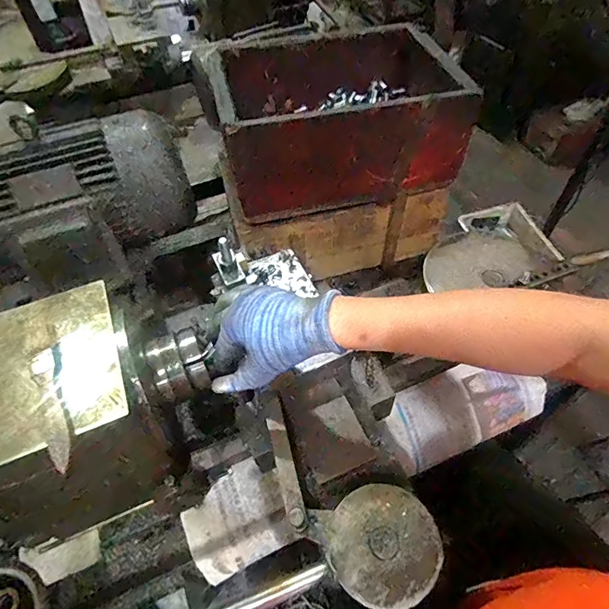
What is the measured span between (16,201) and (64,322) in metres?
0.28

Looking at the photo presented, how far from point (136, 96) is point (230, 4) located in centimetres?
33.8

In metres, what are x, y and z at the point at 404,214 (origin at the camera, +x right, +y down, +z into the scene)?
(0.166, -0.150, 0.707)

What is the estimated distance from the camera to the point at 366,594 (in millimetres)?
367

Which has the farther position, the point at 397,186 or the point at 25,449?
the point at 397,186

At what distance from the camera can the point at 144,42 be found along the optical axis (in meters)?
1.01

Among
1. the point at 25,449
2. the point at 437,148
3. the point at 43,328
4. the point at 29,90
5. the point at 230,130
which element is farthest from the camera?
the point at 29,90

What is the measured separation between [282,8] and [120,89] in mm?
457

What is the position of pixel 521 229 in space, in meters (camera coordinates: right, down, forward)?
(0.415, -0.144, 0.813)

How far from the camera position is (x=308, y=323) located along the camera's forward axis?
0.37 meters

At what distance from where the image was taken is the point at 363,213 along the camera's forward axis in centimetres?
68.7

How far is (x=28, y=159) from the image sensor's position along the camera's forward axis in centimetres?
57.2

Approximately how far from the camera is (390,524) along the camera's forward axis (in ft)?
1.30

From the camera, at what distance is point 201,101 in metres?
1.13

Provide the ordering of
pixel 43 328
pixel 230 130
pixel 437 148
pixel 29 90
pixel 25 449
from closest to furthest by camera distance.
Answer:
pixel 25 449, pixel 43 328, pixel 230 130, pixel 437 148, pixel 29 90

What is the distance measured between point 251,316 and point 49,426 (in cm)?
18.0

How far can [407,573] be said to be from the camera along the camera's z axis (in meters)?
0.37

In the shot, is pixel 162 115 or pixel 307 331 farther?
pixel 162 115

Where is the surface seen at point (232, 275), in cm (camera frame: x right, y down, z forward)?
(-8.5, -3.4, 50.4)

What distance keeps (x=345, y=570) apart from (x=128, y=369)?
0.855 ft

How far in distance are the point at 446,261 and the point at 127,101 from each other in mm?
938

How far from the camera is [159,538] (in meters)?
0.56

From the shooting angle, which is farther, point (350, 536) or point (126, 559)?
point (126, 559)
